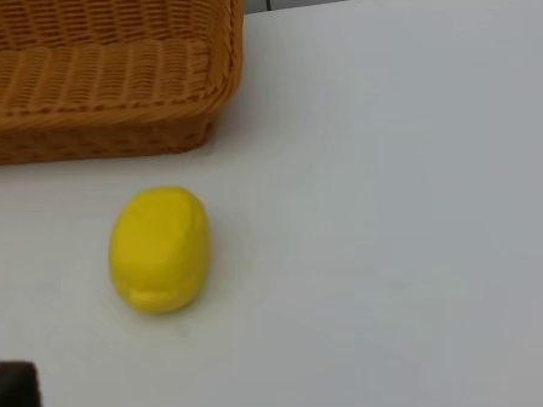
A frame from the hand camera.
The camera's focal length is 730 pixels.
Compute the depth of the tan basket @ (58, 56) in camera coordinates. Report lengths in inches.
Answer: 25.7 inches
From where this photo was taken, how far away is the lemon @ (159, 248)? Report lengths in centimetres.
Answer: 41.9 centimetres
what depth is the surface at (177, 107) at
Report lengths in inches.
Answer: 19.5 inches
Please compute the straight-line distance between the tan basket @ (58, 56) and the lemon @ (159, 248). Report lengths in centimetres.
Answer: 30.8 centimetres
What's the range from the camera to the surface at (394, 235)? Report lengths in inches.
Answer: 19.1 inches
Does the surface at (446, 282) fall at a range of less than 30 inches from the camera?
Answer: yes
